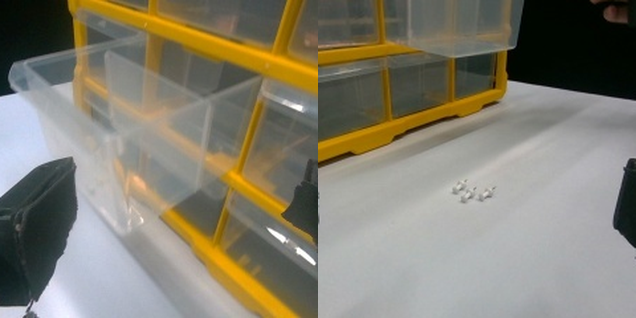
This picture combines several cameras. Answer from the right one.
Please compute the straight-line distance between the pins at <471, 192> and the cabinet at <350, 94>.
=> 0.178 m
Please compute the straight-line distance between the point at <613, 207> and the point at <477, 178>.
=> 0.126 m
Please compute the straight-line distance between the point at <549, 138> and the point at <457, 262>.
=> 0.263 m
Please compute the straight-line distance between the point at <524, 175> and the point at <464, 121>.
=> 0.174 m
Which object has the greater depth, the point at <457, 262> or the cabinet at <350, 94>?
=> The cabinet at <350, 94>
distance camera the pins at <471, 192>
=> 0.286 m
